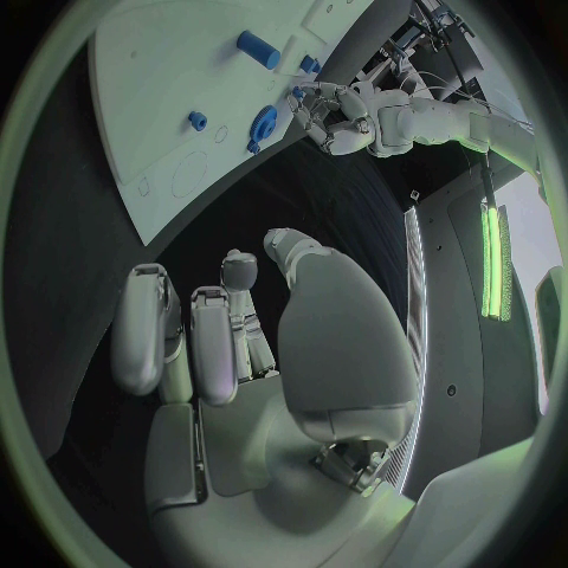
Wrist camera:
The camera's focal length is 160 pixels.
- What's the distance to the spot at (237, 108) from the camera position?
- 15.7 cm
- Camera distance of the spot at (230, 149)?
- 22.4 cm
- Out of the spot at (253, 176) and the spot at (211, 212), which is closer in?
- the spot at (211, 212)
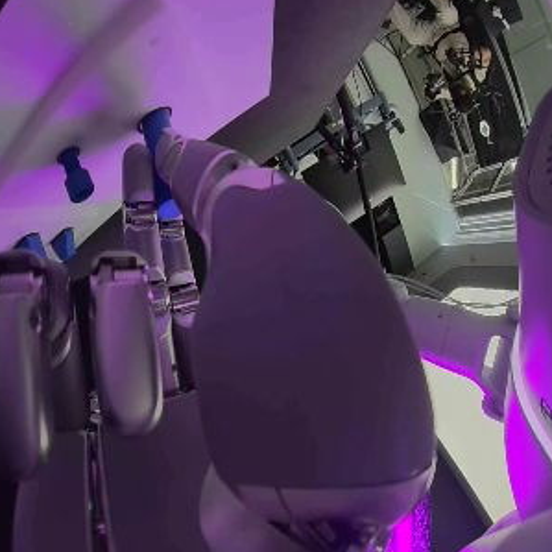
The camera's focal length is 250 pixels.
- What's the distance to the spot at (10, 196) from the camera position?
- 7.0 cm
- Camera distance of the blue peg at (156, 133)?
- 10.6 cm
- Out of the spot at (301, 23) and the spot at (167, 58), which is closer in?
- the spot at (167, 58)
